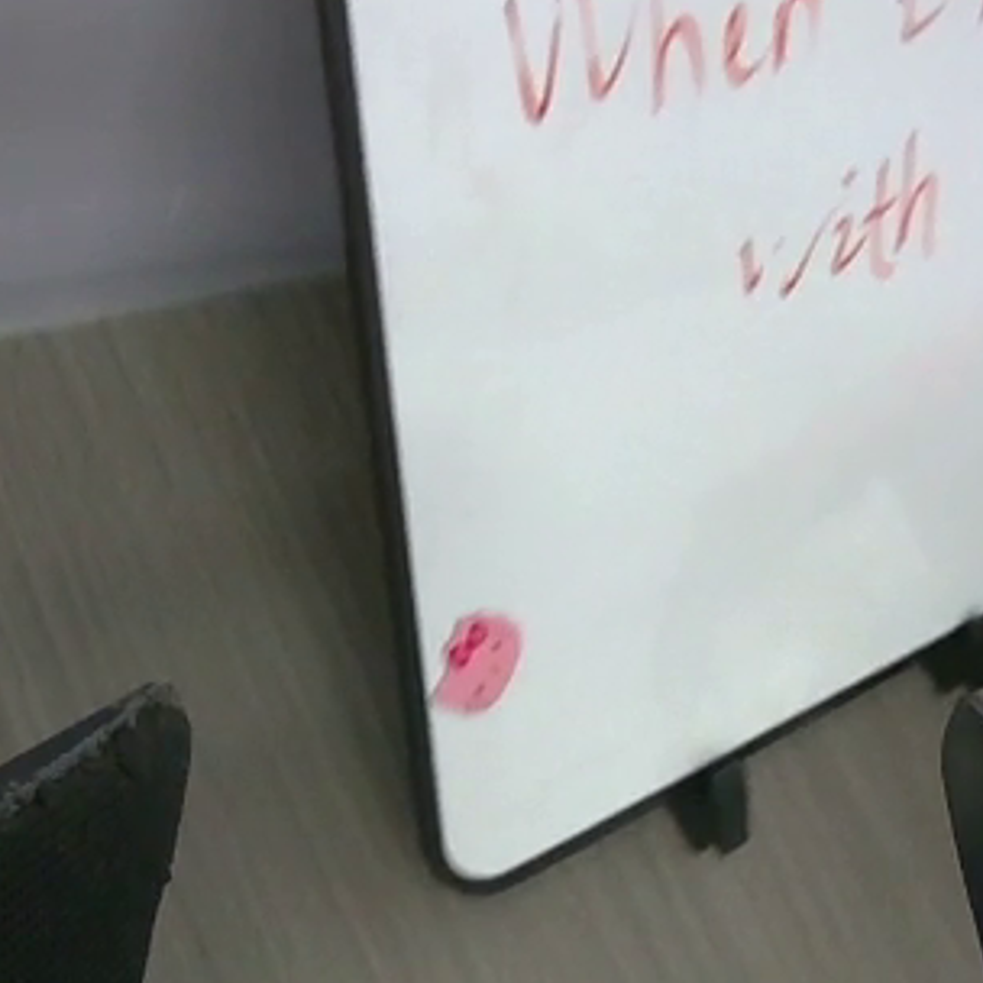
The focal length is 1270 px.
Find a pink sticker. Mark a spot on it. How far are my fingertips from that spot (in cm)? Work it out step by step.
Where the fingertips would meet: pixel (578, 735), depth: about 14.9 cm
Pink sticker: pixel (486, 645), depth: about 33.6 cm
Forward = object depth - fingertip depth = 33.6 - 14.9 = 18.7 cm
Right of the fingertips: about -2.9 cm
Down from the fingertips: about -0.1 cm
Straight-line distance = sqrt(forward^2 + right^2 + down^2) = sqrt(18.7^2 + (-2.9)^2 + (-0.1)^2) = 18.9 cm
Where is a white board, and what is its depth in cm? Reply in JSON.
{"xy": [751, 295], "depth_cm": 36.3}
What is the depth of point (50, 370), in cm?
38.0
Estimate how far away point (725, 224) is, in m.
0.348
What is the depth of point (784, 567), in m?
0.408
